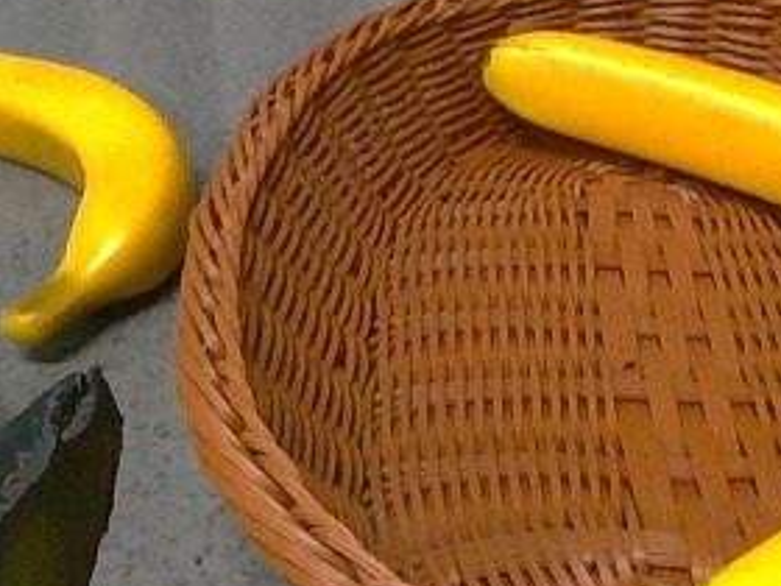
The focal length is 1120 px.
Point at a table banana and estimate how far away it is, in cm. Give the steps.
Pixel: (737, 129)
Edge pixels: (723, 182), (762, 78)
Size in pixels = √((762 − 723)² + (182 − 78)²) = 111 px
Physical size ≈ 3.9 cm
Distance = focal length × physical size / size in pixels = 1120 × 3.9 / 111 = 39.4 cm
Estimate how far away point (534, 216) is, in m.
0.39
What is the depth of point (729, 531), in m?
0.27
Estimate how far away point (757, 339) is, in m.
0.34
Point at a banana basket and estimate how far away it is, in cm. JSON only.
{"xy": [514, 375], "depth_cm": 32.3}
